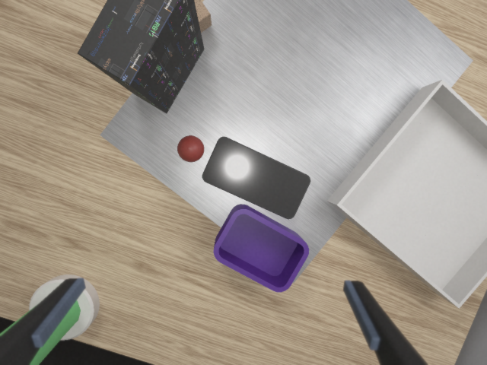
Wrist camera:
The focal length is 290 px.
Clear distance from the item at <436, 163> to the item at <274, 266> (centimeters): 7
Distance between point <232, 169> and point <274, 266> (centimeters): 16
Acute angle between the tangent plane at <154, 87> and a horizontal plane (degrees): 90
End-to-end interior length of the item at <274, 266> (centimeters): 11
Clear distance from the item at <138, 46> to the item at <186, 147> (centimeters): 4
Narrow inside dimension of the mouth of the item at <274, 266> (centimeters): 7
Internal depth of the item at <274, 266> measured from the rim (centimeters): 4
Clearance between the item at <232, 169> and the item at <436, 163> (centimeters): 4
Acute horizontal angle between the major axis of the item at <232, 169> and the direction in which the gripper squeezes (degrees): 24
